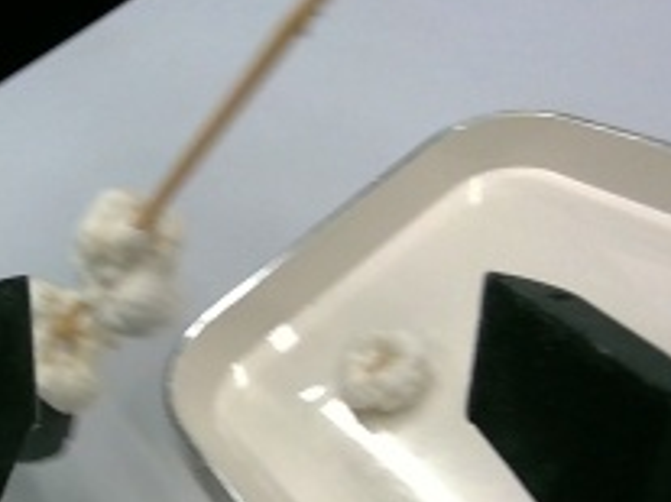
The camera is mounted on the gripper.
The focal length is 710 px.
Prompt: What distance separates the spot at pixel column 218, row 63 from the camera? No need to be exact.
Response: 376 mm

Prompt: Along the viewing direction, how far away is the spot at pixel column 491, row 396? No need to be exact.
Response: 103 mm

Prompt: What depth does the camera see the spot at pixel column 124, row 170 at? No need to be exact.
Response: 327 mm

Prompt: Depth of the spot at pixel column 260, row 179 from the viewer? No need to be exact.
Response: 289 mm

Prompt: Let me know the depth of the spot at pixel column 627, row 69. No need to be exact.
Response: 271 mm

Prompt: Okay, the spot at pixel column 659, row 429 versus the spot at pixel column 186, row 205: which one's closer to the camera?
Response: the spot at pixel column 659, row 429

